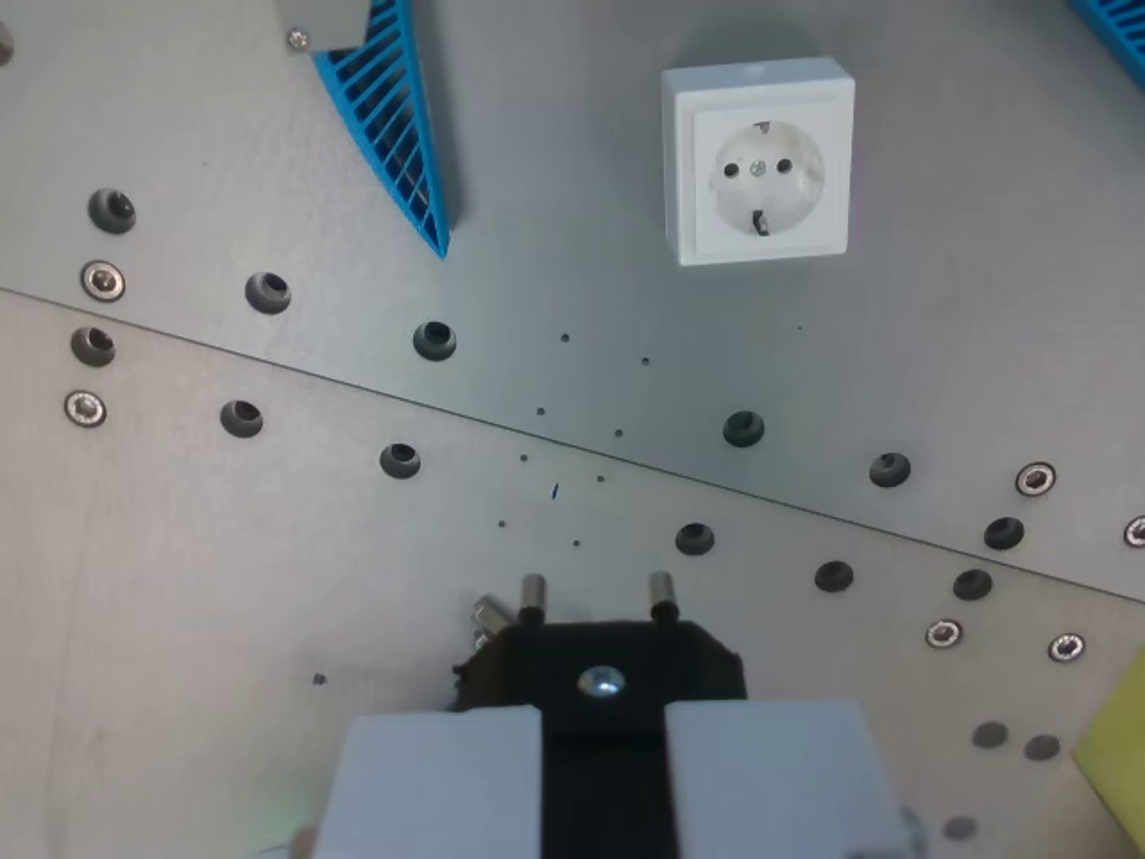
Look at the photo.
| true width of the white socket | 6.4 centimetres |
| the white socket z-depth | 38.3 centimetres |
